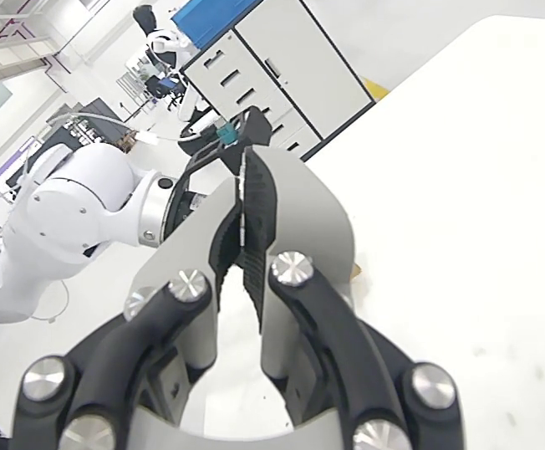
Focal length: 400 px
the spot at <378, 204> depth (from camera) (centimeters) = 50.2
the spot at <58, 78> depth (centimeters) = 562.0
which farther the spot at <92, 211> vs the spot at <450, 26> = spot at <450, 26>
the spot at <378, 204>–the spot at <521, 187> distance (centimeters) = 15.9
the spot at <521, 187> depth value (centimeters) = 37.2
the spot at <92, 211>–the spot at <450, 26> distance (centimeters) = 286.4
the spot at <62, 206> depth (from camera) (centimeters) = 36.2
